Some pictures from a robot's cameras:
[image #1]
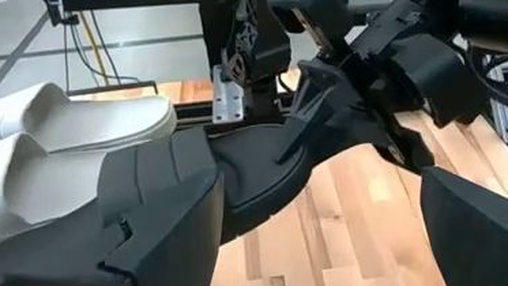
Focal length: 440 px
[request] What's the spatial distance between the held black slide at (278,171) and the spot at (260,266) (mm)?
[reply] 260 mm.
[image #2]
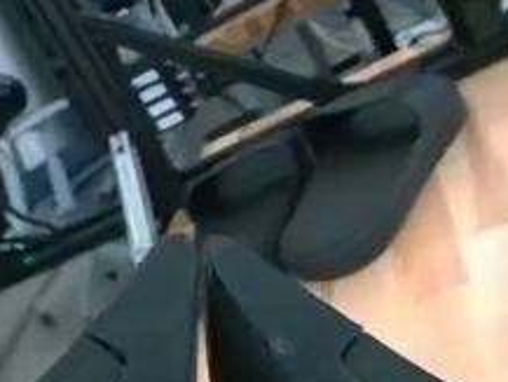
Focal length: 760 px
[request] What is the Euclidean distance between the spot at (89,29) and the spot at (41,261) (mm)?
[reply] 299 mm.
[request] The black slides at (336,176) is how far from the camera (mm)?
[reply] 633 mm.
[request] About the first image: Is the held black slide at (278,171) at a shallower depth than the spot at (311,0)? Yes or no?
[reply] No.
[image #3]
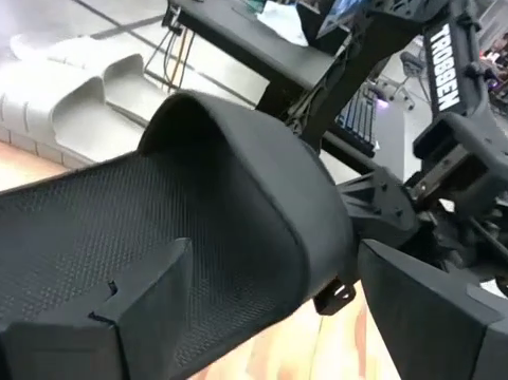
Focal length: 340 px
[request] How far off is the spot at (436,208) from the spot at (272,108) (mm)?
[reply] 718 mm.
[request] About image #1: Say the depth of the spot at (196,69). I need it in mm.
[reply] 2543 mm.
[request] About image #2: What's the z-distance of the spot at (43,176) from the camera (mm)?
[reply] 2977 mm.
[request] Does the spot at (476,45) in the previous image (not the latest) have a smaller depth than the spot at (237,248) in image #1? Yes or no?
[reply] No.
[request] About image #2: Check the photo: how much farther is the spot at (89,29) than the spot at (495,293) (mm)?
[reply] 320 mm.
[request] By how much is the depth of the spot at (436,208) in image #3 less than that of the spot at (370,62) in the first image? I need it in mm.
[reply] 67 mm.
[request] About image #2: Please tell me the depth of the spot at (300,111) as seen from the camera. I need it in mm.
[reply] 870 mm.
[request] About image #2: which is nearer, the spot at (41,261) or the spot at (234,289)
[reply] The spot at (234,289).
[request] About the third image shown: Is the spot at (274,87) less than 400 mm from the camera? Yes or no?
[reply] No.
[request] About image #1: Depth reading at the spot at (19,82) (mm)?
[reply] 2617 mm.
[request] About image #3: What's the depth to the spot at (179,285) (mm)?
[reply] 90 mm.
